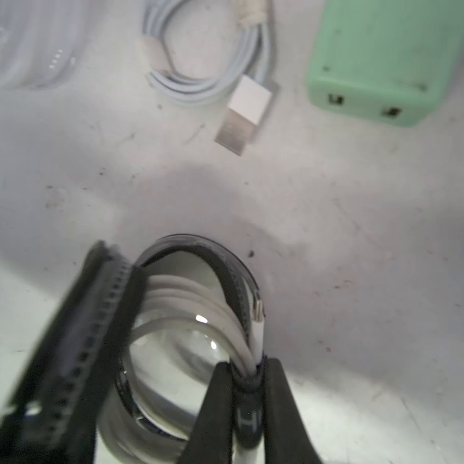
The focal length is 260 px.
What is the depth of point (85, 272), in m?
0.072
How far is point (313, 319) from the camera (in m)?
0.113
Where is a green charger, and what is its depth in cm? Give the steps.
Location: (388, 45)
Edge pixels: (317, 36), (455, 66)
Span in pixels = √((455 − 317)² + (66 − 36)²) = 141 px
Physical span ≈ 3.9 cm
Depth = focal length × physical span ÷ span in pixels = 260 × 3.9 ÷ 141 = 7.2 cm
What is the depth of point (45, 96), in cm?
14.7
